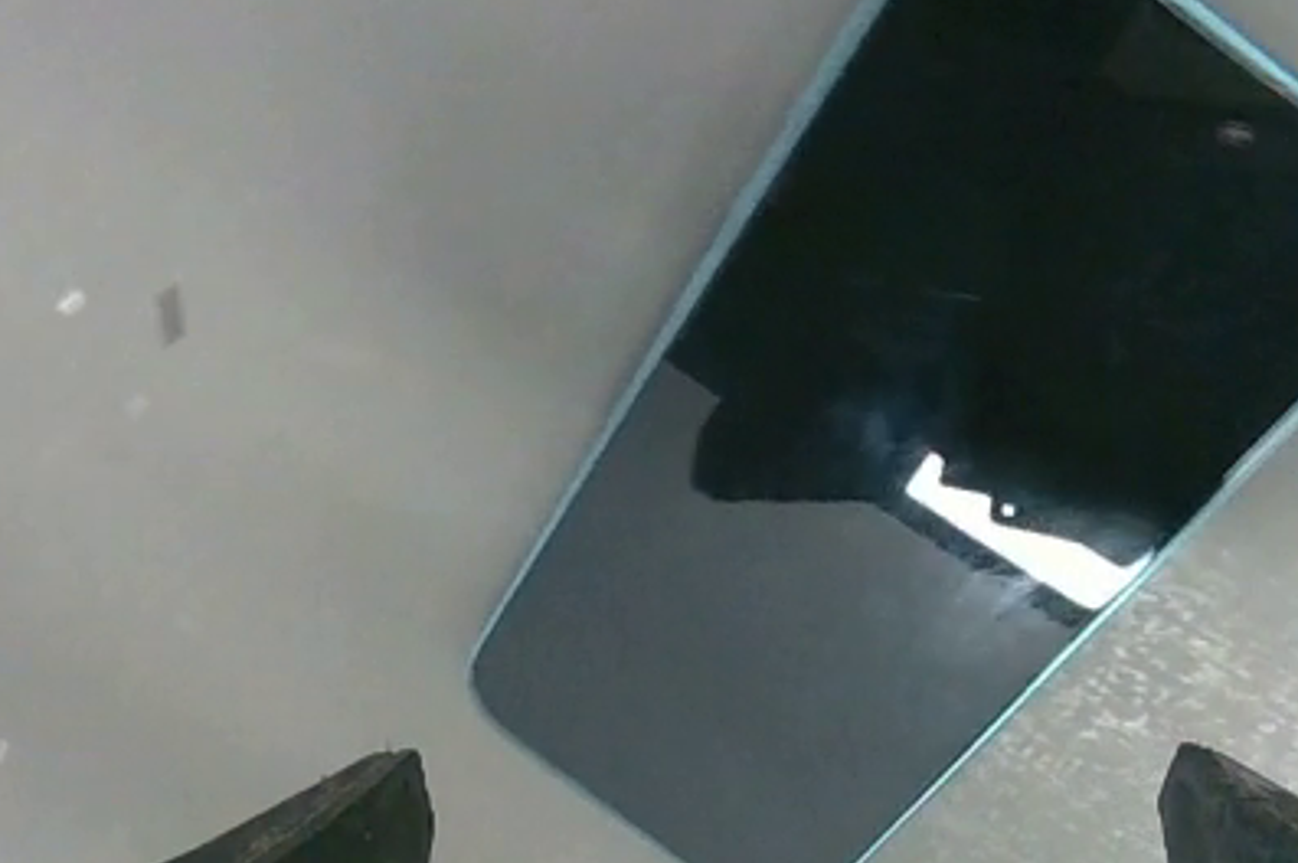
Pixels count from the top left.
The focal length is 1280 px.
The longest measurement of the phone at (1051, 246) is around 143 mm.
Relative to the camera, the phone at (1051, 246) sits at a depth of 155 mm.
